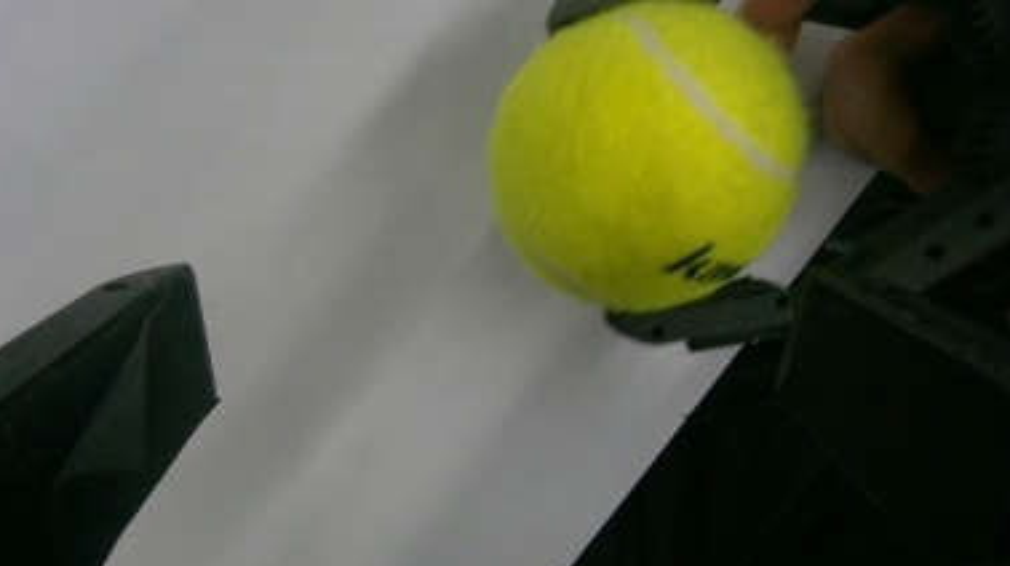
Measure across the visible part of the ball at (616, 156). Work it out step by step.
Physical size: about 6.2 cm
Endpoints: (490, 156), (802, 156)
Size in pixels = 802 - 490 = 312 px
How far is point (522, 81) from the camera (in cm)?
12.0
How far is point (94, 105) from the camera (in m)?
0.166
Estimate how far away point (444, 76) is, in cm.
18.5
